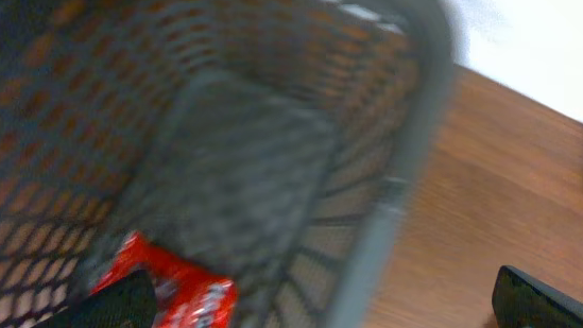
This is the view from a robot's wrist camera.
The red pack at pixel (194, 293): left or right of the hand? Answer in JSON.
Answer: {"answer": "left"}
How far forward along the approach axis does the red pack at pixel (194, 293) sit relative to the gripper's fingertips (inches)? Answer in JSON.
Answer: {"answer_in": 8.5}
